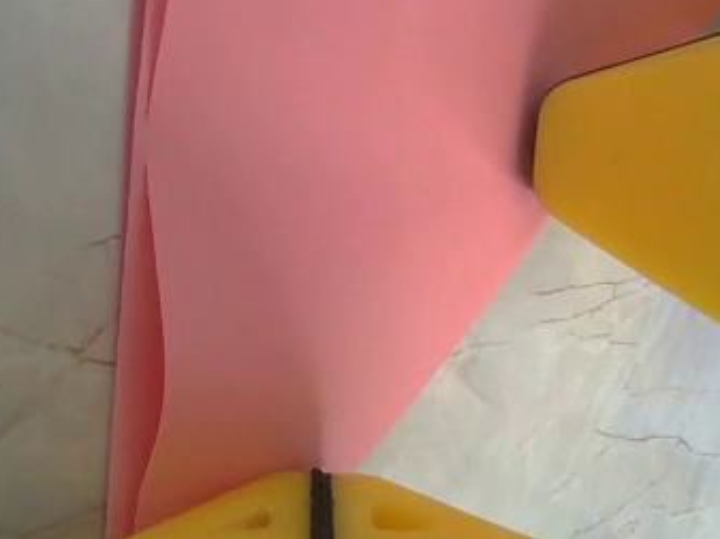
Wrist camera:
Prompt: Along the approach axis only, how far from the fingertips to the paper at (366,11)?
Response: 16 mm

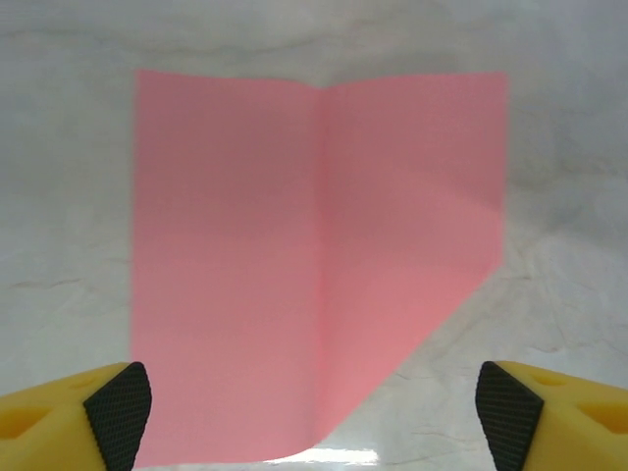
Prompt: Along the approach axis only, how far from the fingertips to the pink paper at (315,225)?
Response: 127 mm

